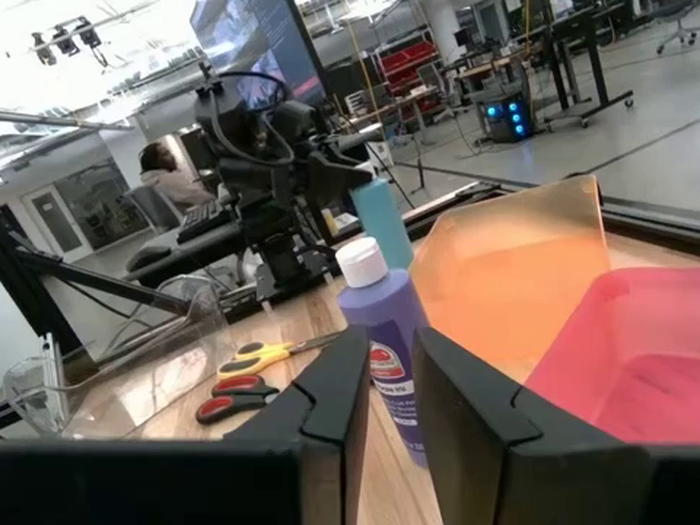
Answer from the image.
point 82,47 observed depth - 4089 millimeters
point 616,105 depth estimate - 4505 millimeters
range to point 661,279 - 321 millimeters
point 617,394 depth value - 321 millimeters
